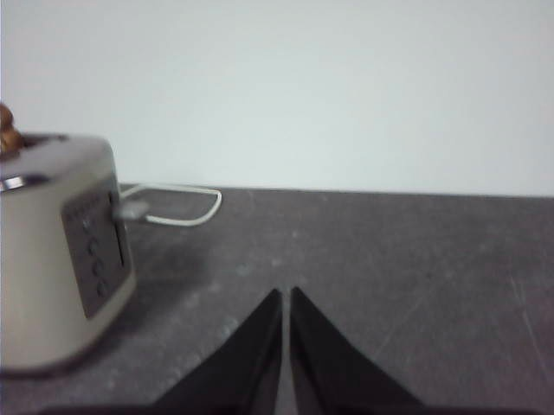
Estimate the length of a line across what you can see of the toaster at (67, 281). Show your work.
Actual span ≈ 20.0 cm
Opposite edges: (67, 135), (67, 361)
Span in pixels = 361 - 135 = 226 px
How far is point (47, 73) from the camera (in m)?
0.733
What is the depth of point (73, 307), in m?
0.319
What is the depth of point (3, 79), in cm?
74.6
